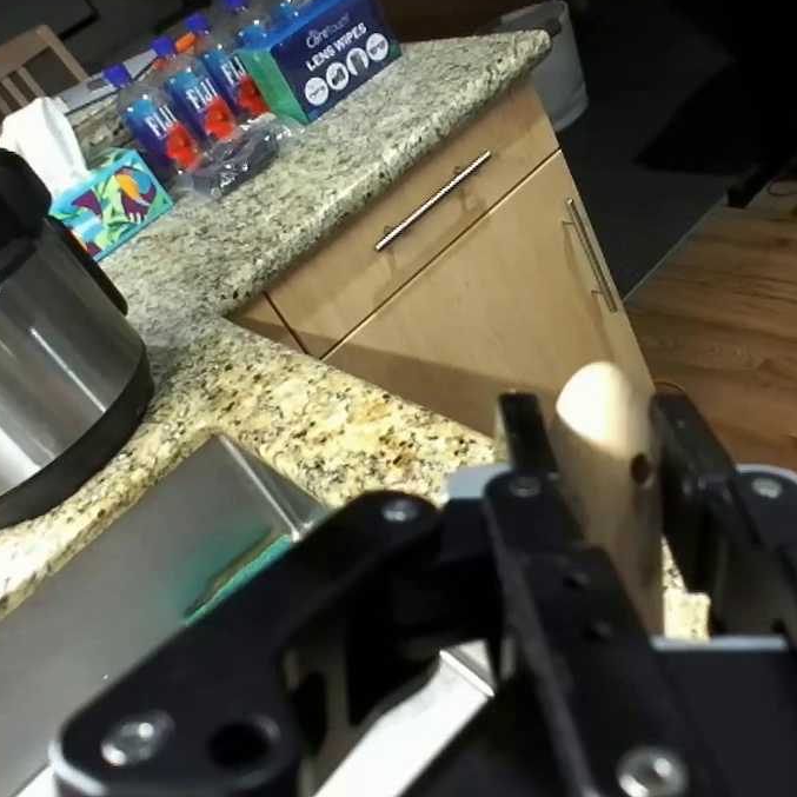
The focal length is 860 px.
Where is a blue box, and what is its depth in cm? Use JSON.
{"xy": [317, 59], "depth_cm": 117.6}
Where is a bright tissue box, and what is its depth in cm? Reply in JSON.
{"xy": [107, 210], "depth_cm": 113.9}
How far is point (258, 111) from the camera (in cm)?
126.2
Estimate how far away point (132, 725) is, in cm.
8.5
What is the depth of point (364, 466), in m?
0.57
